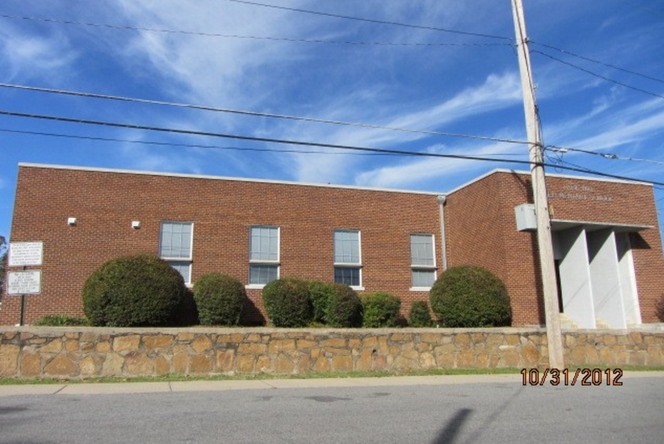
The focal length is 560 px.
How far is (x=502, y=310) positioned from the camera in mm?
16094

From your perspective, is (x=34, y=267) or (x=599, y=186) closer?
(x=34, y=267)

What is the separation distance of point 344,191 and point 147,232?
23.9 feet

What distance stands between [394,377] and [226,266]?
883 cm

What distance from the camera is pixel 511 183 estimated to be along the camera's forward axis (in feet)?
64.8

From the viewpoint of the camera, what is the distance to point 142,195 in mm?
18906

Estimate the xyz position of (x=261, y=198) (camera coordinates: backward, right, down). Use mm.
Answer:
(-20188, -2535, -835)

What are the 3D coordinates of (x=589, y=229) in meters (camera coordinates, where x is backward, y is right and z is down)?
(-20.89, 9.66, 0.27)

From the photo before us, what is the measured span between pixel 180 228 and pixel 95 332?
27.1 feet

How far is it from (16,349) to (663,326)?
20338 mm

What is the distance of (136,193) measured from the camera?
1886 centimetres

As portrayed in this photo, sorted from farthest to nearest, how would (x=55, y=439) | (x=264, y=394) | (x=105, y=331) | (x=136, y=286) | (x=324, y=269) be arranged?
(x=324, y=269) → (x=136, y=286) → (x=105, y=331) → (x=264, y=394) → (x=55, y=439)

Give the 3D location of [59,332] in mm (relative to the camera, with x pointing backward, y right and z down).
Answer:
(-10992, -5381, 2174)

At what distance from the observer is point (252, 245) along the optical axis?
1980cm

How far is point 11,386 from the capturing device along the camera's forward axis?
988 centimetres

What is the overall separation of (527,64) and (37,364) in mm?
13012

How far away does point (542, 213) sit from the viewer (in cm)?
1336

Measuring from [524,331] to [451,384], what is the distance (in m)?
3.79

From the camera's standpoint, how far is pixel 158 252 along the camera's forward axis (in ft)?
61.2

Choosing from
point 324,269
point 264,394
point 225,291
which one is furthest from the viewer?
point 324,269

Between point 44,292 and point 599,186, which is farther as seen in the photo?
point 599,186

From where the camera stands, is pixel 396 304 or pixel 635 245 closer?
pixel 396 304

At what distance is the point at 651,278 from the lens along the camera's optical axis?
70.2 feet
